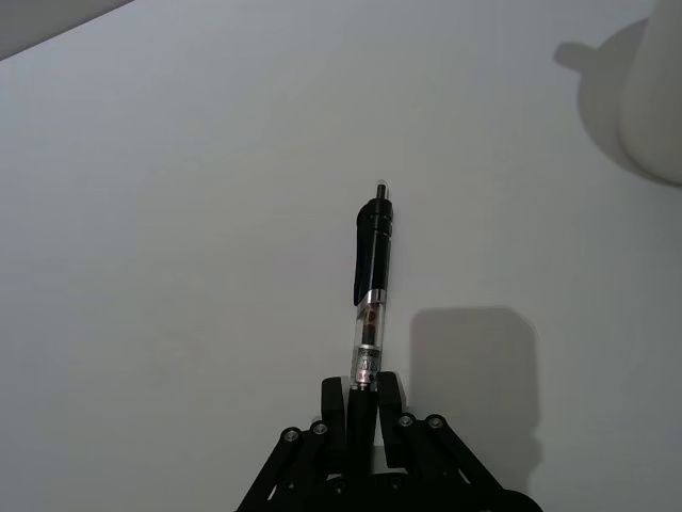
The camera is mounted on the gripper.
**Question:** Report the depth value at the black pen at (373, 282).
(A) 17.8 centimetres (B) 74.4 centimetres (C) 46.2 centimetres (D) 28.7 centimetres
**Answer:** A

**Question:** how far away is the spot at (22, 332) from the camera in this shot
(A) 2.2 centimetres (B) 10.4 centimetres (C) 4.7 centimetres (D) 22.7 centimetres
**Answer:** D

**Question:** Relative to the camera, is the spot at (598, 374) farther off than the spot at (32, 19)?
(A) No (B) Yes
**Answer:** A

**Question:** Does the spot at (648, 399) or the spot at (59, 412) sit farther from the camera?
(A) the spot at (59, 412) (B) the spot at (648, 399)
**Answer:** A

**Question:** What's the distance from my viewpoint to the spot at (653, 410)?
(A) 15.1 centimetres (B) 32.0 centimetres
**Answer:** A

**Question:** the depth at the spot at (329, 288)?
(A) 12.8 centimetres (B) 8.5 centimetres (C) 5.6 centimetres (D) 19.3 centimetres
**Answer:** D

